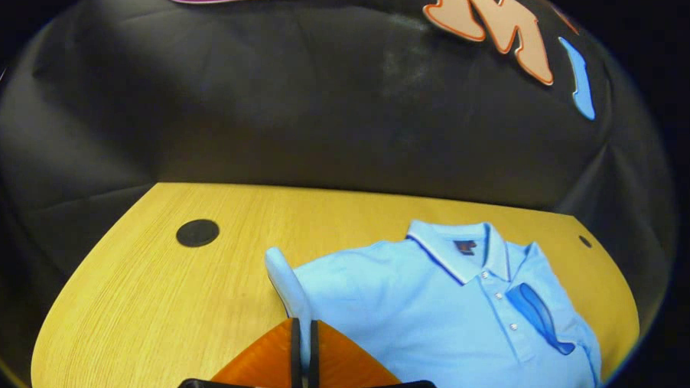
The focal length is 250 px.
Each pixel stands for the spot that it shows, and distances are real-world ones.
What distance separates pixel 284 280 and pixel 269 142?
23.4 cm

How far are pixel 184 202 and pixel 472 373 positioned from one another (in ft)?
1.260

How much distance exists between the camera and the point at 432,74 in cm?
29.8

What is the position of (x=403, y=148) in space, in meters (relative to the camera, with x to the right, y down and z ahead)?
(0.086, -0.076, 0.348)

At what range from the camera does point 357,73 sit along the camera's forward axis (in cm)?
28.7

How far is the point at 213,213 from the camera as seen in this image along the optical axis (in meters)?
0.259

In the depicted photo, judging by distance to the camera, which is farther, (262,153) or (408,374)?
(262,153)

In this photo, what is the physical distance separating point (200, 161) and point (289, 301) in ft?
0.923

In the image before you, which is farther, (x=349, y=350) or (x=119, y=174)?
(x=119, y=174)

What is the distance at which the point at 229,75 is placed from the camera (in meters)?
0.258

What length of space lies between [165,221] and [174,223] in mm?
14

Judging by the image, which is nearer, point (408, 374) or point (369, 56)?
point (408, 374)

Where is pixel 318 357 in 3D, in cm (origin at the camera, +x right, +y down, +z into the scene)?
(-0.9, 8.0, 8.5)

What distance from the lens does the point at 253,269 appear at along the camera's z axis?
194mm

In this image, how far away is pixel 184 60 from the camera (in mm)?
229

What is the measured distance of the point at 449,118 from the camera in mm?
332

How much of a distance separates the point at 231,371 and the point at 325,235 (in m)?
0.198

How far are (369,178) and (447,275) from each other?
0.631 ft

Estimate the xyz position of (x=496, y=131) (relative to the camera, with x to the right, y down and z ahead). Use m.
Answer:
(0.263, -0.130, 0.351)

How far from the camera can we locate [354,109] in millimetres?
311

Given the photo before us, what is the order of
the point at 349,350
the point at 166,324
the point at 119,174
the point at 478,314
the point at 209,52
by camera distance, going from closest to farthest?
1. the point at 349,350
2. the point at 166,324
3. the point at 478,314
4. the point at 209,52
5. the point at 119,174

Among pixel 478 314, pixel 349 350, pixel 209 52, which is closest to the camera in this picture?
pixel 349 350

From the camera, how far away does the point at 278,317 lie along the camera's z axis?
0.501 ft
